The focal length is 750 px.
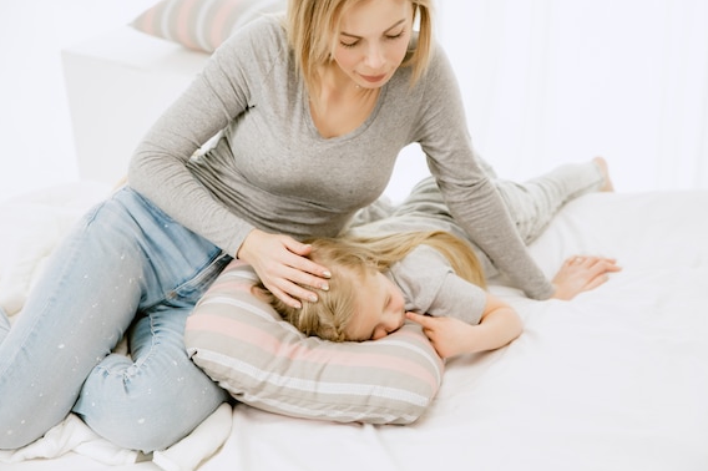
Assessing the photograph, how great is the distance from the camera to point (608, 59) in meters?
2.61

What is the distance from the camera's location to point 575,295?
156cm

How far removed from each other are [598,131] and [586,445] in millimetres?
1853

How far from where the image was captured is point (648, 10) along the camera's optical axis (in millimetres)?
2523

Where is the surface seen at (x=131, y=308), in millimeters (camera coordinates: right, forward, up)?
(-384, 1302, -126)

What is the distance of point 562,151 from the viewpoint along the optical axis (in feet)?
9.10

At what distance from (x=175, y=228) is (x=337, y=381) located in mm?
429

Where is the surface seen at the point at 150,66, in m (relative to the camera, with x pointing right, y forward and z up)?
(-0.64, 2.35, 0.53)

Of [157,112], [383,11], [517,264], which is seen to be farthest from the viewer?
[157,112]

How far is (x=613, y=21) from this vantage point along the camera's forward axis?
2.56m

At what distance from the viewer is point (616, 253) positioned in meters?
1.71

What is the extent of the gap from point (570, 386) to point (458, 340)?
0.22 m

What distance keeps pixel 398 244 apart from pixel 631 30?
1533 millimetres

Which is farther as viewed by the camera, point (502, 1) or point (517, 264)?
point (502, 1)

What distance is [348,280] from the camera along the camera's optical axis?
4.16 feet

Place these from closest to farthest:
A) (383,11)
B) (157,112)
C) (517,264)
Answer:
(383,11)
(517,264)
(157,112)

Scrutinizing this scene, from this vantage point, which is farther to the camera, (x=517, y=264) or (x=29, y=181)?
(x=29, y=181)

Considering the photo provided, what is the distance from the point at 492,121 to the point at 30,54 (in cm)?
199

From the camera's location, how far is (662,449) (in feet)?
3.44

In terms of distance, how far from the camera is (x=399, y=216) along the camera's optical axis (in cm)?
176

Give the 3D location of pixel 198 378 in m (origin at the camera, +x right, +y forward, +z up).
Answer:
(-0.25, 1.21, -0.23)

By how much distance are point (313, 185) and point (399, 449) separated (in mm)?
506

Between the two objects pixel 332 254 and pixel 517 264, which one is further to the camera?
pixel 517 264
